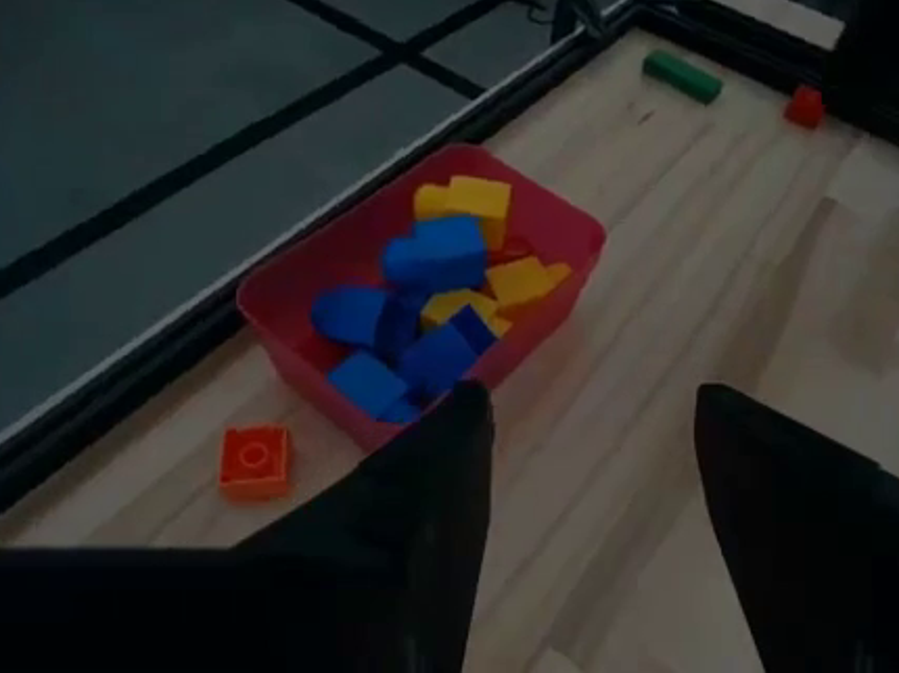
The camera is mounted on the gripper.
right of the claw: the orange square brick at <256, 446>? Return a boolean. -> false
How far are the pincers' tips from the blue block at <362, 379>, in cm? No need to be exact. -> 28 centimeters.
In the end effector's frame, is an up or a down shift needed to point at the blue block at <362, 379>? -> In the end effector's frame, pointing straight at the blue block at <362, 379> requires the gripper to move down.
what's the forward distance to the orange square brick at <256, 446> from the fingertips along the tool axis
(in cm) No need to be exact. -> About 20 centimeters along the axis.
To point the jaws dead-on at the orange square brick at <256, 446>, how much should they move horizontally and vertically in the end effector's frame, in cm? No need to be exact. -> It's 16 centimeters to the left and 13 centimeters down.
